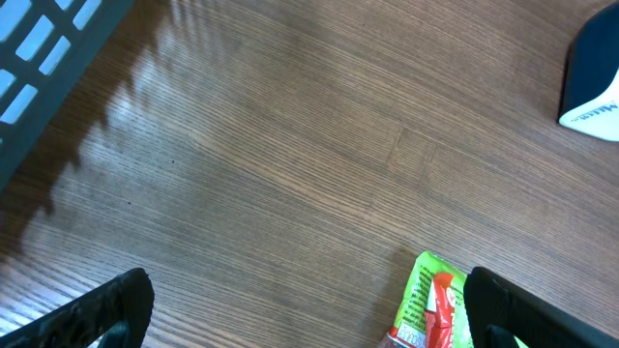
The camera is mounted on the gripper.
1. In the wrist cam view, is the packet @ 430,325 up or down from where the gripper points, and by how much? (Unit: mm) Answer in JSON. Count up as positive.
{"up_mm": -143}
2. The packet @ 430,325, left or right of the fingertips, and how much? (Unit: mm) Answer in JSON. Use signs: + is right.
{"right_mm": 95}
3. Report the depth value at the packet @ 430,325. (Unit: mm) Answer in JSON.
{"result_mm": 247}
